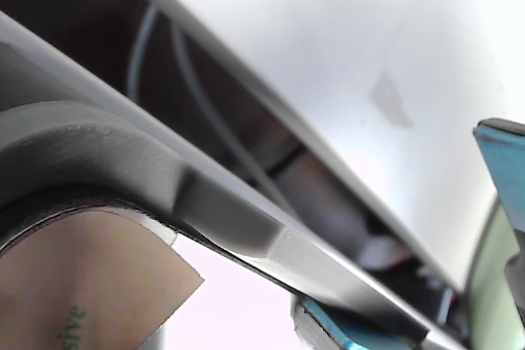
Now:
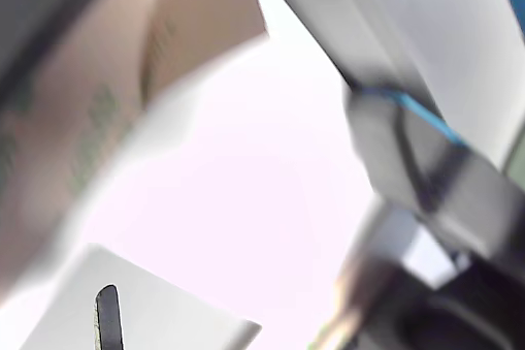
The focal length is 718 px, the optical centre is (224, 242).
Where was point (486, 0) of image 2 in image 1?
[473, 57]
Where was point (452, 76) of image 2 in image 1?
[437, 142]
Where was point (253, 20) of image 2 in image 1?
[191, 285]
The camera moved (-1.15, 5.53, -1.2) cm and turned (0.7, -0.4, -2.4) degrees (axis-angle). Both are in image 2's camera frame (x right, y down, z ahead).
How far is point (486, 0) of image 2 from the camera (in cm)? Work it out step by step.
In image 1: (473, 57)
Lens distortion: too large to triangulate
Estimated depth ≈ 40.0 cm
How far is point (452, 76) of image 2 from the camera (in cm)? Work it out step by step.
In image 1: (437, 142)
Lens distortion: too large to triangulate
Estimated depth ≈ 42.0 cm
